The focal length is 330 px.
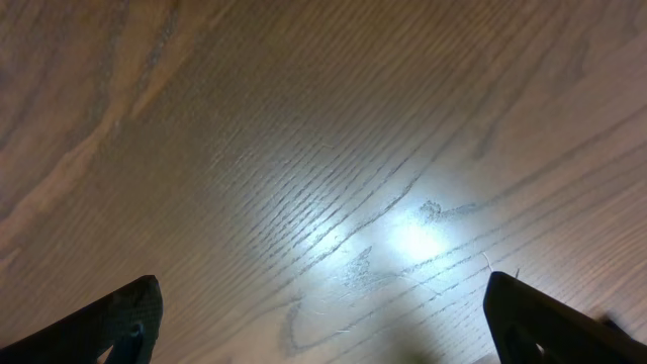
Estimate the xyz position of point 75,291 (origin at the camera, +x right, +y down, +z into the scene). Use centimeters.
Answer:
(-19.7, 8.9, 26.0)

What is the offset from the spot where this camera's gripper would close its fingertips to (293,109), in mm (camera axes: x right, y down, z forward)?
(-17, -80, 116)

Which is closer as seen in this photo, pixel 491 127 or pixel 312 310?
pixel 491 127

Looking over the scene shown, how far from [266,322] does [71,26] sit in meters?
0.247

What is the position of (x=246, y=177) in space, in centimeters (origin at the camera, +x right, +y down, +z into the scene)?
(-5.1, -0.2, 22.7)

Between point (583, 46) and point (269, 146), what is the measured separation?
20.7 cm

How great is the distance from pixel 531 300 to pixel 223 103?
18.9cm

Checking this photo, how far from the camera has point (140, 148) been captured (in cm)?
21.8

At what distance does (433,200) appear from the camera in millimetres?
238

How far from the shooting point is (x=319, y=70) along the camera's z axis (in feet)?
0.664

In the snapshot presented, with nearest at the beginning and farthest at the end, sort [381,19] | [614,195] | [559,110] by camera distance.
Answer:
[381,19], [559,110], [614,195]

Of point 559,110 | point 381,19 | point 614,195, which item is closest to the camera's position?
point 381,19

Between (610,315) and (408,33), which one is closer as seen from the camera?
(408,33)

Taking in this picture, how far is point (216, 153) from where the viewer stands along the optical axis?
0.220m

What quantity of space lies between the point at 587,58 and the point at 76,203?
35.6 cm

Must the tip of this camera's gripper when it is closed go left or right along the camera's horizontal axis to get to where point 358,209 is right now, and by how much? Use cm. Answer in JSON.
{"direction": "right", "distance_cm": 2.8}

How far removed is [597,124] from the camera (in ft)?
0.719

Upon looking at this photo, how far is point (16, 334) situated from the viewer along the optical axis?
0.275 m

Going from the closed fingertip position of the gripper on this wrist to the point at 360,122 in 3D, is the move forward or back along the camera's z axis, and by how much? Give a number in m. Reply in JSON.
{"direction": "forward", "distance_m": 0.120}

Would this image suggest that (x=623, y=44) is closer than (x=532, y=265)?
Yes

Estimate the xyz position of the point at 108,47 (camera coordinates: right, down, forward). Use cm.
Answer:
(-12.7, -8.0, 19.5)

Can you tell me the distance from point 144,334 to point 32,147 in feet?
0.669

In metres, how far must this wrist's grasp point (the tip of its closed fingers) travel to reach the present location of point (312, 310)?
0.192

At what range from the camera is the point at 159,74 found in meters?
0.201

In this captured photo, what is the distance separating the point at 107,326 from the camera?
73mm

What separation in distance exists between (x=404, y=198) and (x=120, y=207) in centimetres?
20.4

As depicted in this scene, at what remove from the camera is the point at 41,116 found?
209 millimetres
